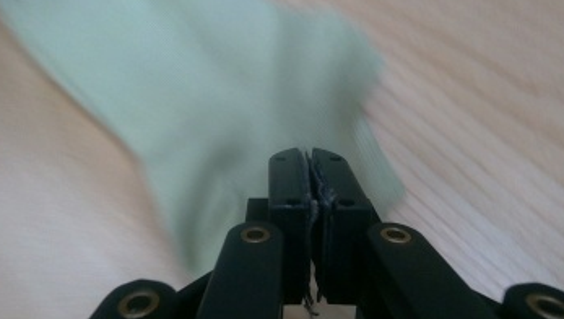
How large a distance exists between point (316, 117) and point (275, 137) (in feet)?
0.05

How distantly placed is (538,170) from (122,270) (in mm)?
148

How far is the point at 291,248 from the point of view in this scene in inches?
3.05

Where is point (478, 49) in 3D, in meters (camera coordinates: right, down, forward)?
(0.080, -0.045, 0.147)

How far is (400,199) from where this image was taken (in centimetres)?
12.3

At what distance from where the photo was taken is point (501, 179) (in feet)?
0.42

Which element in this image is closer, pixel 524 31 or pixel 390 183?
pixel 390 183

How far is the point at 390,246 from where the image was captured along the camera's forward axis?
0.222 ft

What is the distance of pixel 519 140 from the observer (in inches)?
5.24

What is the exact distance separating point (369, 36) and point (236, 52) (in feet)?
0.20

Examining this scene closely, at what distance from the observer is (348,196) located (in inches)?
3.09

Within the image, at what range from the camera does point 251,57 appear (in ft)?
0.39

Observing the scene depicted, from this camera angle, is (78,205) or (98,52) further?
(98,52)

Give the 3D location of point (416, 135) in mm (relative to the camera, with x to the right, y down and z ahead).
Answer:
(49, -9, 132)

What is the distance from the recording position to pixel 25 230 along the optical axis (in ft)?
0.37

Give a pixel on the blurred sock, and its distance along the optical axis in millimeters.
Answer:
(194, 91), 113 millimeters

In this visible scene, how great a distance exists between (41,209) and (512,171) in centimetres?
16.4

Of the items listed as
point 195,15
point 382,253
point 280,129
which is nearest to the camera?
point 382,253
